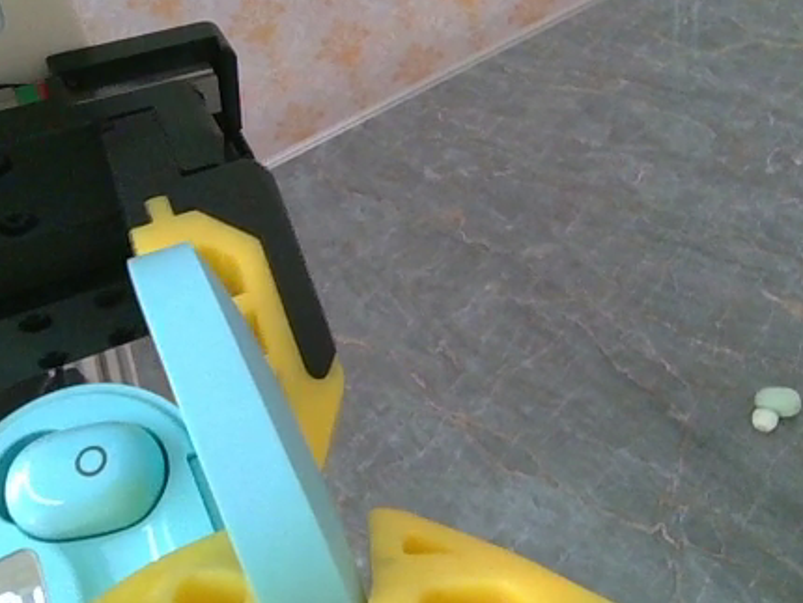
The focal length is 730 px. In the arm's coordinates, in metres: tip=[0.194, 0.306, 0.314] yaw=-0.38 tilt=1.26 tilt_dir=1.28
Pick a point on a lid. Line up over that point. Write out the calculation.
Lid: pixel (241, 447)
Spot straight below the gripper: (354, 546)
Error right in the picture ≈ -0.003 m
Error up in the picture ≈ -0.002 m
Picture right, in the arm's axes = (cos(yaw), sin(yaw)) = (cos(-0.38), sin(-0.38)) = (0.929, -0.371)
Picture up, in the arm's axes = (-sin(yaw), cos(yaw)) = (0.371, 0.929)
Move = error right * picture right + error up * picture up = -0.003 * (0.929, -0.371) + (-0.002) * (0.371, 0.929) = (-0.004, -0.001) m
New position = tip + move = (0.194, 0.306) + (-0.004, -0.001) = (0.190, 0.305) m
Distance to move = sqrt((-0.004)^2 + (-0.001)^2) = 0.004 m
Lined up before the move (within 0.02 m)? 0.004 < 0.02, so yes
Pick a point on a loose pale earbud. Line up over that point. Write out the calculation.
Loose pale earbud: pixel (775, 406)
Spot straight below the gripper: (354, 546)
Error right in the picture ≈ 0.151 m
Error up in the picture ≈ 0.180 m
Picture right, in the arm's axes = (cos(yaw), sin(yaw)) = (cos(-0.38), sin(-0.38)) = (0.929, -0.371)
Picture up, in the arm's axes = (-sin(yaw), cos(yaw)) = (0.371, 0.929)
Move = error right * picture right + error up * picture up = 0.151 * (0.929, -0.371) + 0.180 * (0.371, 0.929) = (0.207, 0.111) m
New position = tip + move = (0.194, 0.306) + (0.207, 0.111) = (0.401, 0.417) m
Distance to move = sqrt(0.207^2 + 0.111^2) = 0.235 m
Lined up before the move (within 0.02 m)? 0.235 >= 0.02, so no
